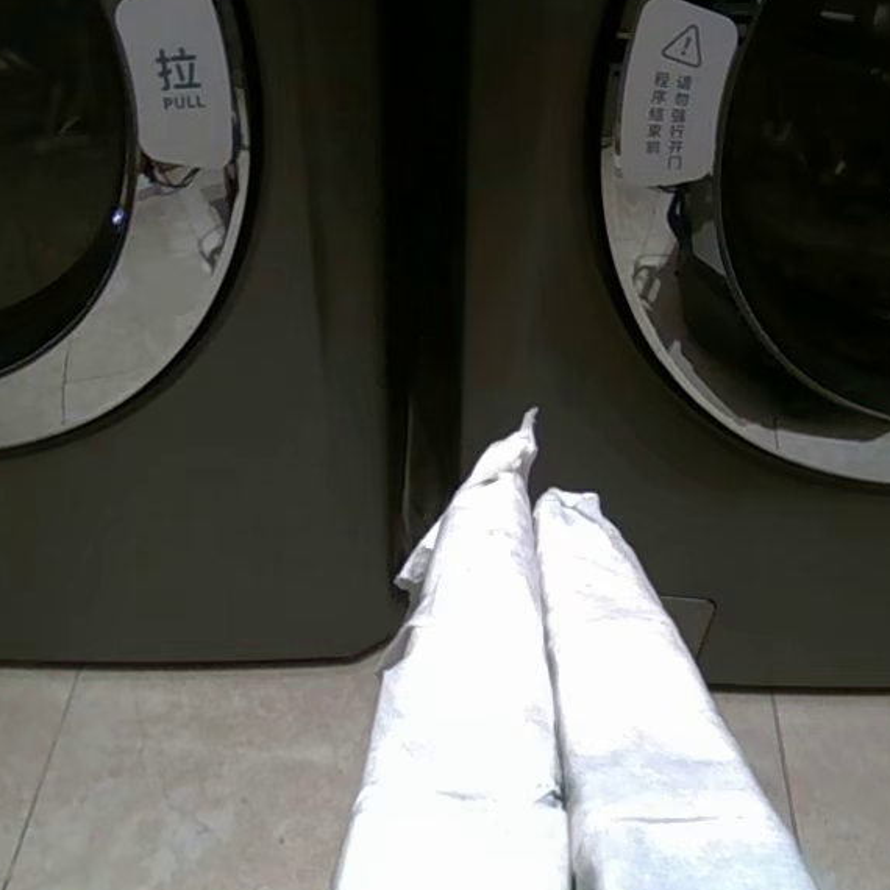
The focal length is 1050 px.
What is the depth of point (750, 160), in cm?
58.9
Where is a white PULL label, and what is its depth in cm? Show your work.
Location: (681, 49)
Edge pixels: (624, 84), (719, 103)
Span in the image = √((719 − 624)² + (103 − 84)²) = 97 px
Real span ≈ 5.3 cm
Distance = focal length × real span ÷ span in the image = 1050 × 5.3 ÷ 97 = 57.4 cm
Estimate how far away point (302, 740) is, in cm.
96.2
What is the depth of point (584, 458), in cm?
77.2
